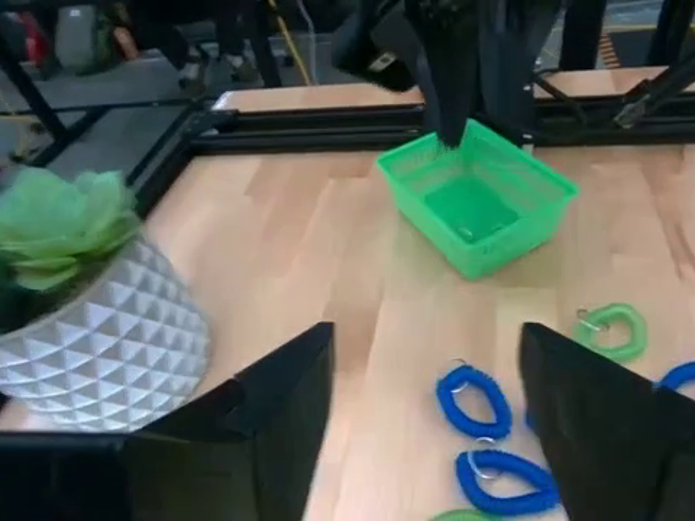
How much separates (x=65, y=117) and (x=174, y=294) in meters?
3.277

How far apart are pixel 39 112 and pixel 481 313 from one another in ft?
10.098

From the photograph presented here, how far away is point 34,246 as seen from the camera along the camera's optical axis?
26.9cm

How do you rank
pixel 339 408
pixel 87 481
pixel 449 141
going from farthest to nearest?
pixel 339 408
pixel 449 141
pixel 87 481

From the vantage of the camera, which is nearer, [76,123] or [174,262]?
[174,262]

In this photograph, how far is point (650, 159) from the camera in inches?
17.62

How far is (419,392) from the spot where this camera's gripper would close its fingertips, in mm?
233

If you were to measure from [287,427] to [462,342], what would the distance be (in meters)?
0.297

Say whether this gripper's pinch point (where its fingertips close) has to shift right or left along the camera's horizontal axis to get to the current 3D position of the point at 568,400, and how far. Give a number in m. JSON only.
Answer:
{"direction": "right", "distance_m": 0.020}

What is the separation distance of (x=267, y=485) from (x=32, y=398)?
0.310 m

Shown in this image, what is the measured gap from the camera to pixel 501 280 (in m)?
0.383

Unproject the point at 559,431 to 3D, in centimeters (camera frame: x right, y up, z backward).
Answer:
(3.8, -3.1, -8.1)

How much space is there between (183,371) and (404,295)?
18.1cm

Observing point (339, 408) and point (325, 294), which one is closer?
point (339, 408)

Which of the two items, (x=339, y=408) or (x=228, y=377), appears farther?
(x=228, y=377)

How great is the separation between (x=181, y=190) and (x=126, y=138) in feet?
7.906

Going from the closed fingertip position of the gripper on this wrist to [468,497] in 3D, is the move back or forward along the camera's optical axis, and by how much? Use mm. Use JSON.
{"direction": "forward", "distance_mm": 159}

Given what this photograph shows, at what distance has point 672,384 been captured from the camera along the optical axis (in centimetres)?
28.6

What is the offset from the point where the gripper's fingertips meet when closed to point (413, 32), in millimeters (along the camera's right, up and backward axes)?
(18, 143, -143)

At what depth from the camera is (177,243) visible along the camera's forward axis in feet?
1.656

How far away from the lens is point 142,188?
564 mm

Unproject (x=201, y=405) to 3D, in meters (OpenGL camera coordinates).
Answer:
(-0.020, -0.020, -0.067)

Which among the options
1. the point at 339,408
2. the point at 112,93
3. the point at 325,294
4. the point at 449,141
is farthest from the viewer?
the point at 112,93

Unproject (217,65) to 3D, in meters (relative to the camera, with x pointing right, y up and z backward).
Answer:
(-0.778, 1.180, -2.903)

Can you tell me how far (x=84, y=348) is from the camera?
28.7cm

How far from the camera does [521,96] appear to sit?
0.728 feet

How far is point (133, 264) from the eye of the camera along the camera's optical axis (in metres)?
0.302
